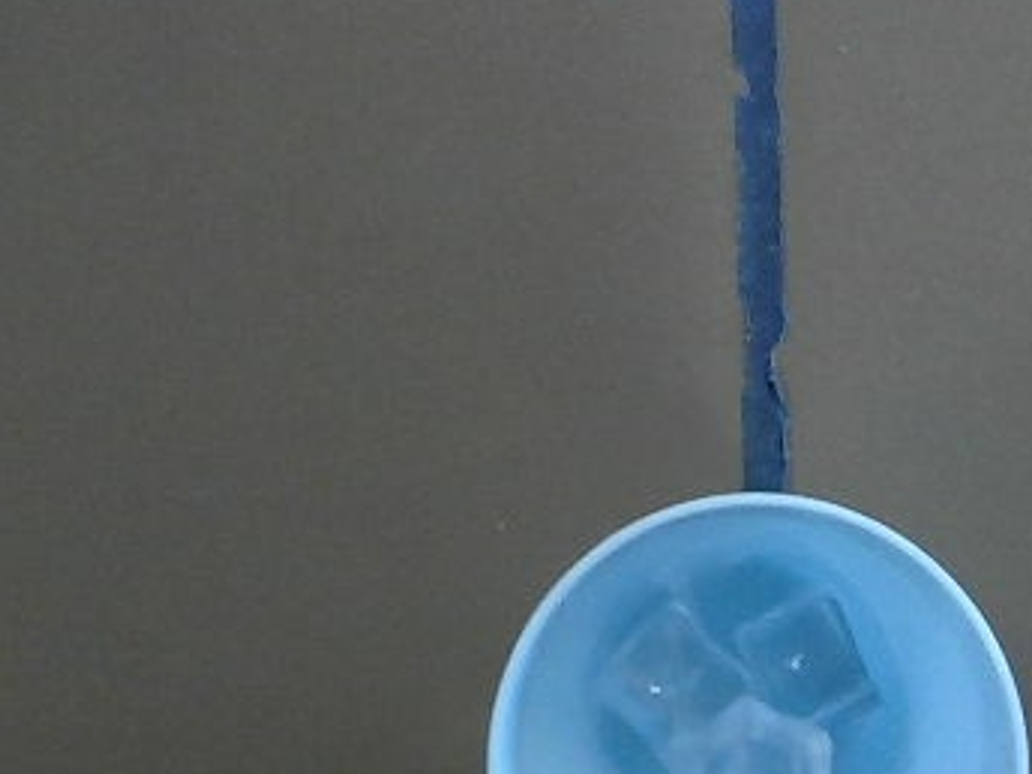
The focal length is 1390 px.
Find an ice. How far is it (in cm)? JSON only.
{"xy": [799, 649], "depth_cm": 27.0}
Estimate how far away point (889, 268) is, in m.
0.290
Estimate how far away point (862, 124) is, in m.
0.294
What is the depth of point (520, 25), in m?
0.296
